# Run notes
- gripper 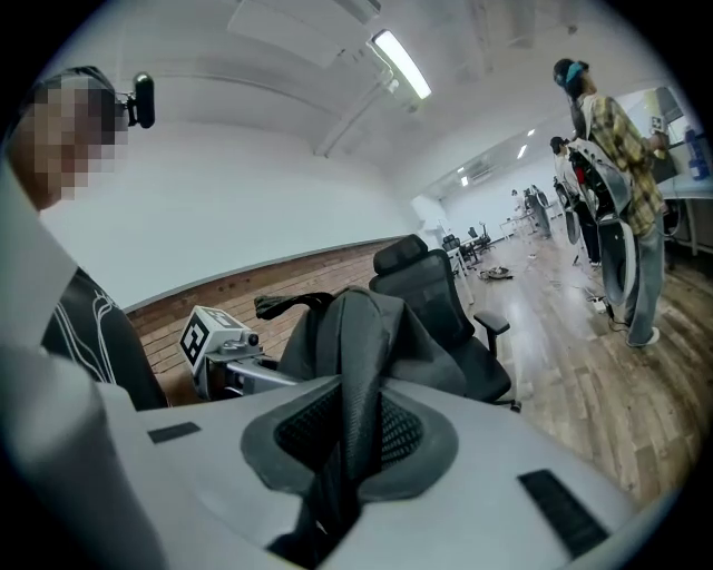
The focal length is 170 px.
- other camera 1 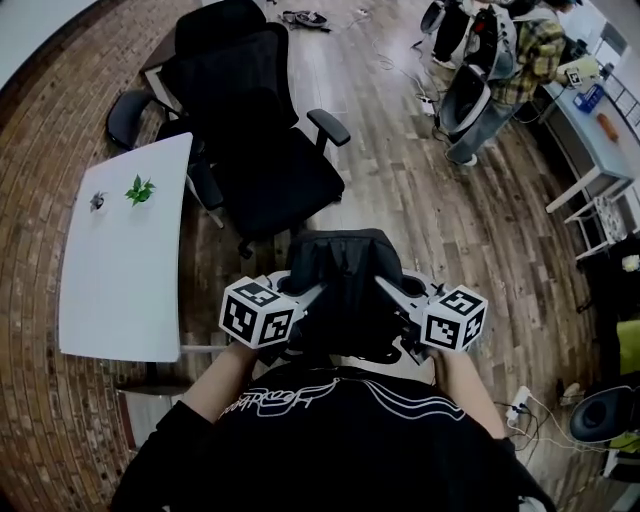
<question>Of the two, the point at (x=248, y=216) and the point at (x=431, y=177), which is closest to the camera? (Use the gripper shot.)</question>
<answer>point at (x=248, y=216)</answer>
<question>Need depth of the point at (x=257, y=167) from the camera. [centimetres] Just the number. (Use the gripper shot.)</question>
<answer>115</answer>
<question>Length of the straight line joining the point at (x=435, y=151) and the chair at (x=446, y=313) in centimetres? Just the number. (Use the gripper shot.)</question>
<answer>307</answer>
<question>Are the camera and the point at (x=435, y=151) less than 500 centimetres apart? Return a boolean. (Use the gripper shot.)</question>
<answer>True</answer>
